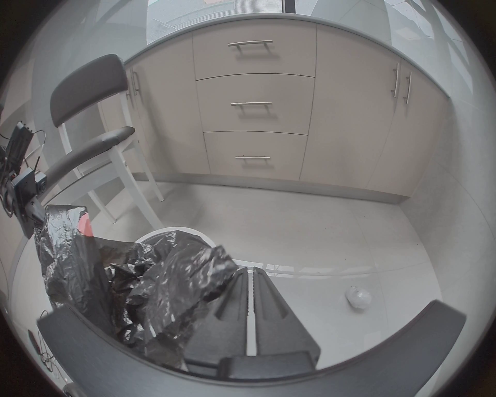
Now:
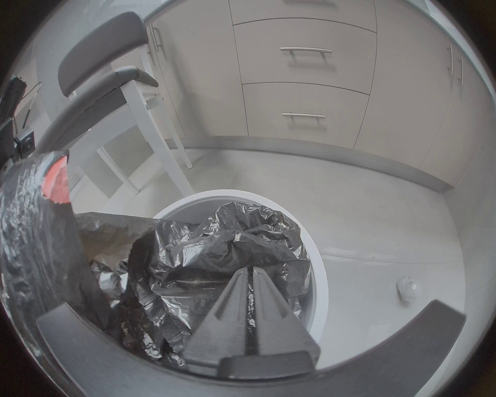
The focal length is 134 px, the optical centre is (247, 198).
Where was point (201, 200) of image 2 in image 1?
[162, 234]
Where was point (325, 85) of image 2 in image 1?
[269, 132]
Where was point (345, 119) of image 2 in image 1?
[288, 157]
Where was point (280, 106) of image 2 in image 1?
[234, 150]
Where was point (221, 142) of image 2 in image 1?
[189, 177]
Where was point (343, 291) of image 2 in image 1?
[289, 303]
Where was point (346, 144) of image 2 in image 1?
[292, 177]
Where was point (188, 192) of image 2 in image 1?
[156, 225]
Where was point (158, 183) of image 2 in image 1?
[133, 213]
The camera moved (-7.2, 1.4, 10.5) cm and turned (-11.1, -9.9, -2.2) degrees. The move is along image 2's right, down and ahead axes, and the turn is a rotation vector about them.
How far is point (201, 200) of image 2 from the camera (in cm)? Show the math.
Same point in image 1: (162, 234)
Lens distortion: too large to triangulate
Estimated depth ~ 18.1 cm
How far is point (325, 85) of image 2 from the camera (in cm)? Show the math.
Same point in image 1: (269, 132)
Lens distortion: too large to triangulate
Estimated depth ~ 31.7 cm
